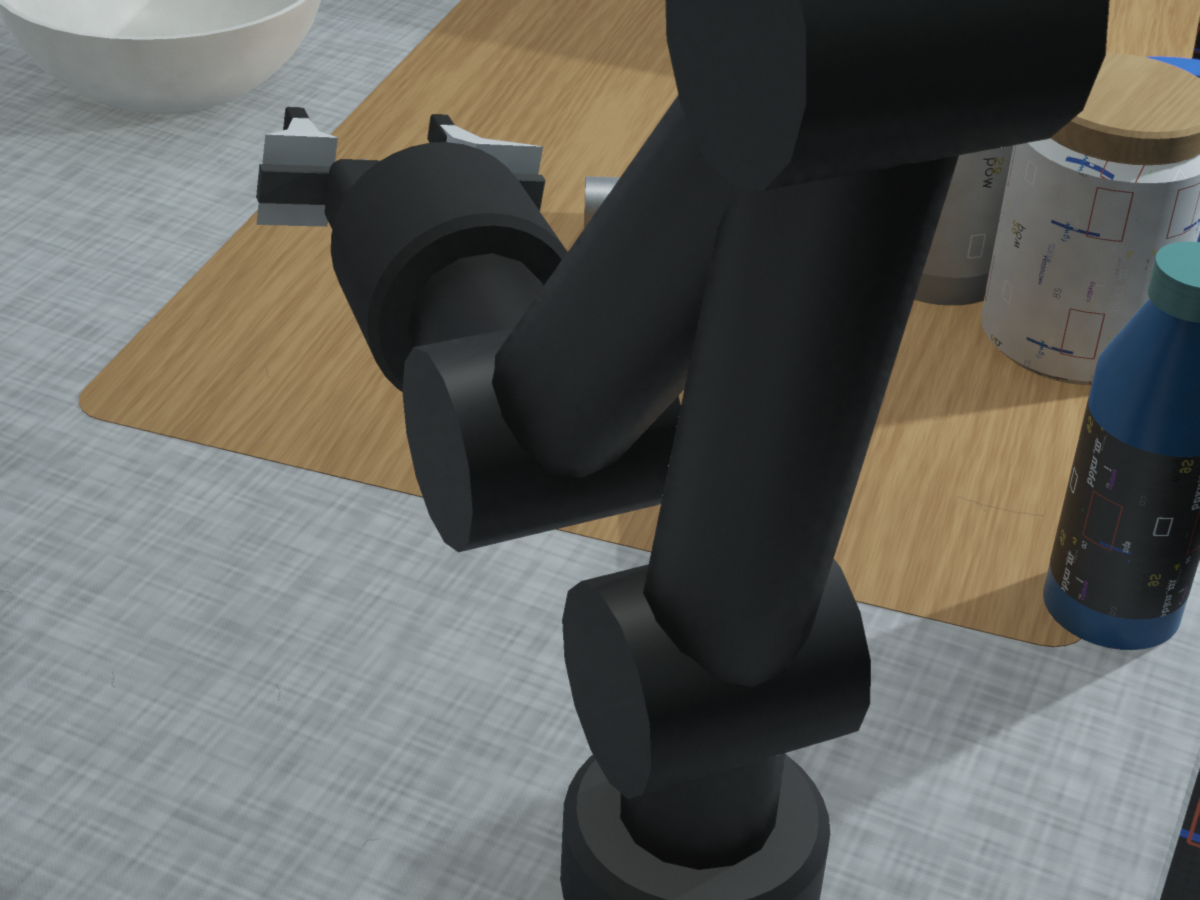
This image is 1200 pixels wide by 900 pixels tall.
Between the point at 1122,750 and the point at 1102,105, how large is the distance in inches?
10.69

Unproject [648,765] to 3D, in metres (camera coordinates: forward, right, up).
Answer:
(0.511, 0.013, -0.084)

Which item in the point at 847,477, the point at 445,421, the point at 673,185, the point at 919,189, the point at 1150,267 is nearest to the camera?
the point at 919,189

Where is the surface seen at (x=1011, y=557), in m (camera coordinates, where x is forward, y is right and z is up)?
(0.736, 0.158, -0.041)

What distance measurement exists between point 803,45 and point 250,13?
2.507 ft

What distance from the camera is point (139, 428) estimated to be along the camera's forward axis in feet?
2.555

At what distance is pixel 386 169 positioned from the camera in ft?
2.142

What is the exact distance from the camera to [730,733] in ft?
1.691

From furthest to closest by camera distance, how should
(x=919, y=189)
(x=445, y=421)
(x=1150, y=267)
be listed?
(x=1150, y=267) → (x=445, y=421) → (x=919, y=189)

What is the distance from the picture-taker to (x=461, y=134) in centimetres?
75.2

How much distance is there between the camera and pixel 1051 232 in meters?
0.793

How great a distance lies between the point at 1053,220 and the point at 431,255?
0.299m

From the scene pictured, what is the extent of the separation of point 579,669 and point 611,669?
28mm

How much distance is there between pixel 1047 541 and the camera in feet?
2.443

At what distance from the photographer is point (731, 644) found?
499 millimetres

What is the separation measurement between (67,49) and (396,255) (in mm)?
398

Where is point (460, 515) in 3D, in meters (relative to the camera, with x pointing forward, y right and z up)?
(0.557, -0.041, -0.019)

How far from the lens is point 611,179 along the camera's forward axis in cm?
90.8

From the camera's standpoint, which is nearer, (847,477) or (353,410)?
(847,477)

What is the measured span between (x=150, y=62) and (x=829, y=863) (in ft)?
1.776

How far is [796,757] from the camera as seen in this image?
647 millimetres

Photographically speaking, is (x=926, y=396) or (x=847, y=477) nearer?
(x=847, y=477)
